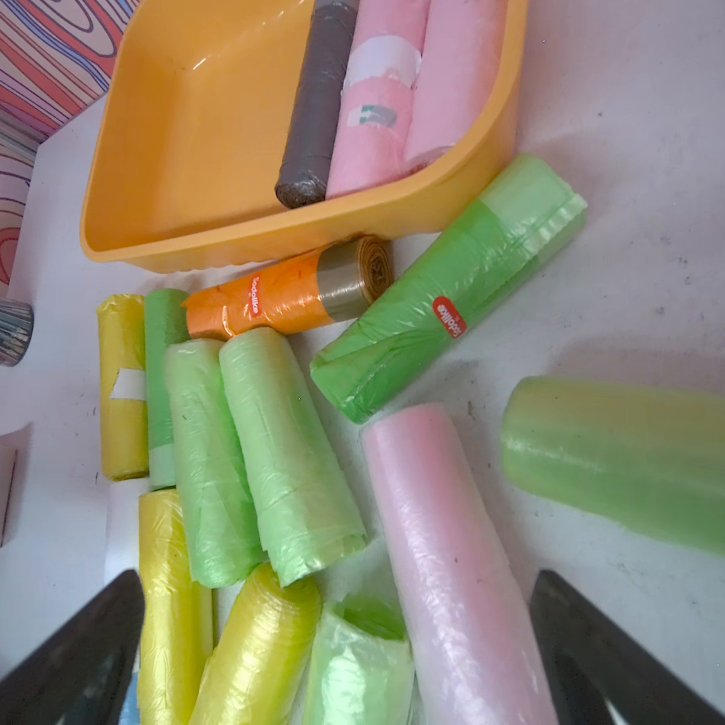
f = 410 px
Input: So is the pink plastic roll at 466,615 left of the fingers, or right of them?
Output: right
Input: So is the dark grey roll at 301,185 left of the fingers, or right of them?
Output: left
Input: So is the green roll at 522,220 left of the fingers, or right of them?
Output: right
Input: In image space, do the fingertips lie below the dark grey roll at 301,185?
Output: yes
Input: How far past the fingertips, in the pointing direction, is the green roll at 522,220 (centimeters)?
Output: about 12.8 cm
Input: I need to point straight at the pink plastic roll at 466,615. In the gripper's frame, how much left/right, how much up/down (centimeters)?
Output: right 5.2 cm, down 7.0 cm
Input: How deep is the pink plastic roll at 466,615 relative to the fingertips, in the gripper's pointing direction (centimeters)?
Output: about 4.2 cm
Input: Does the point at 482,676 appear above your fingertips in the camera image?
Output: no
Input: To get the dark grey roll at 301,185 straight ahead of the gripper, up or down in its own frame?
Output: up
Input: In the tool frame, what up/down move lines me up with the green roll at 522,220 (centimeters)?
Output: up 6.0 cm
